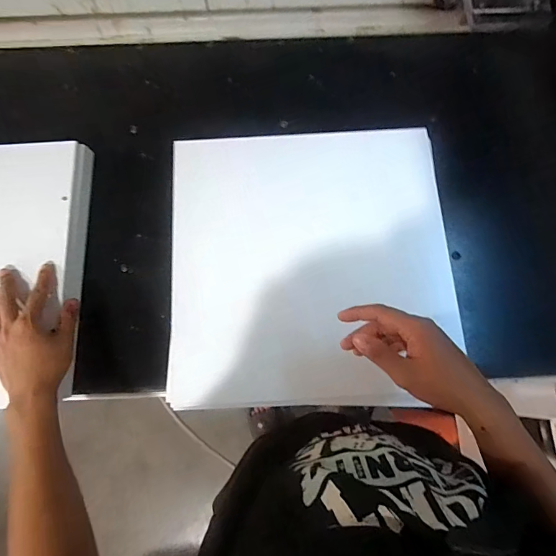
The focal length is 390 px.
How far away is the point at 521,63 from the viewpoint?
27.25 inches

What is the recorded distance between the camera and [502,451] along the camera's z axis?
34.8cm

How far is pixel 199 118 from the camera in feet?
2.247

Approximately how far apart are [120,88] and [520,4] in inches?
28.66

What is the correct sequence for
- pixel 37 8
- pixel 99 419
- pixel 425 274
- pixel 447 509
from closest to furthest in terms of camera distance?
pixel 447 509
pixel 425 274
pixel 37 8
pixel 99 419

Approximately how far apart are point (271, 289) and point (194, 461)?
44.49 inches

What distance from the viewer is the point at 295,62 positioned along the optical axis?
67.8 centimetres

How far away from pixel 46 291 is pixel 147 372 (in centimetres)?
17.0

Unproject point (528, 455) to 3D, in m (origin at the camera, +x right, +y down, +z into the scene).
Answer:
(0.226, 0.161, 0.354)

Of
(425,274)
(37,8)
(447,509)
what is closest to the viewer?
(447,509)

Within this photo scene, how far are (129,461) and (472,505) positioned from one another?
138.7 centimetres

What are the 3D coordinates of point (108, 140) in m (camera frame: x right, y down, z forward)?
(-0.283, -0.229, 0.654)

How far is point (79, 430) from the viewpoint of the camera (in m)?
1.365

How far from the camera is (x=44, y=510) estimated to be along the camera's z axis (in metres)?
0.394

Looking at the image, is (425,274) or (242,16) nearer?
(425,274)

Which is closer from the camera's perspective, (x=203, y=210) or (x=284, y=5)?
(x=203, y=210)

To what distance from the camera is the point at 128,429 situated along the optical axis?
4.662ft

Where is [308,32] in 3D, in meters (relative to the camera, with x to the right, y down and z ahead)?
(0.083, -0.660, 1.053)

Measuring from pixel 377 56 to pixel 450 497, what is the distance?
2.181 ft

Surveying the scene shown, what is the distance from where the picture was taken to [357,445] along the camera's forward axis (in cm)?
39.2

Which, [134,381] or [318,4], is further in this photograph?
[318,4]

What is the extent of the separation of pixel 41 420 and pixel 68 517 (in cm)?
10.7

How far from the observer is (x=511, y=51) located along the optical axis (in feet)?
2.280
